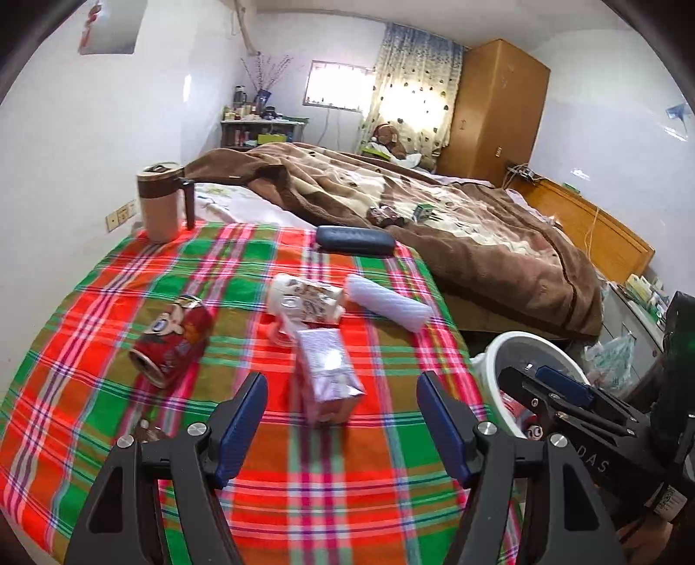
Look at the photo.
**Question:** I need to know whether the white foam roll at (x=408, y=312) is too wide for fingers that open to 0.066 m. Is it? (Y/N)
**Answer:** N.

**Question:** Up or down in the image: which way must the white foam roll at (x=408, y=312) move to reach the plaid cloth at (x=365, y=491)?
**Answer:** Down.

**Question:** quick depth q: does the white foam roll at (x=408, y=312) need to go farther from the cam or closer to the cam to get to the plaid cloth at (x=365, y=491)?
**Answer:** Closer.

